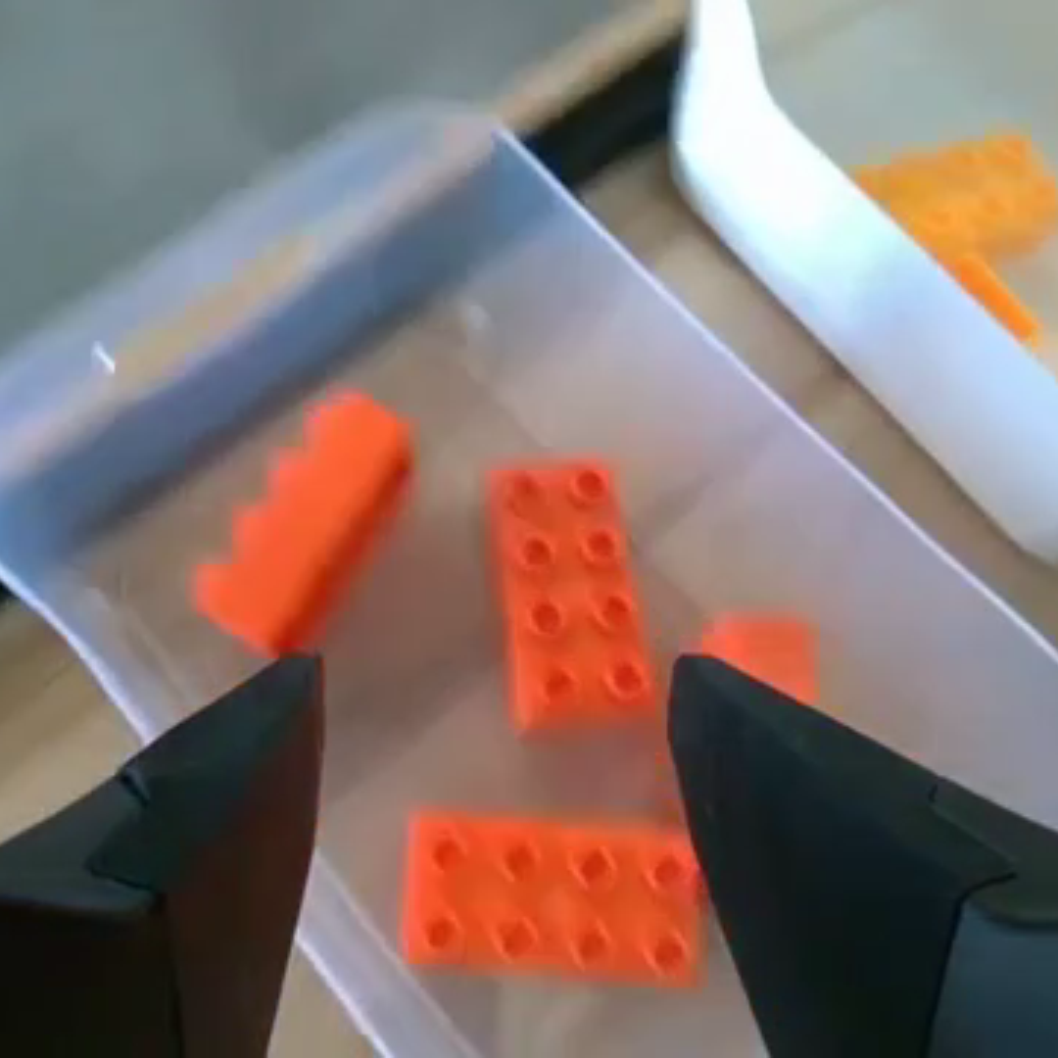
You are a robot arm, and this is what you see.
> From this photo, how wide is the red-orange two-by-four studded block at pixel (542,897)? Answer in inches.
1.2 inches
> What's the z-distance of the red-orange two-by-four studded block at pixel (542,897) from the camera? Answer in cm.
20.1 centimeters
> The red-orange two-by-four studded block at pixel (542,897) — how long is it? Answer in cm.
6.1 centimeters
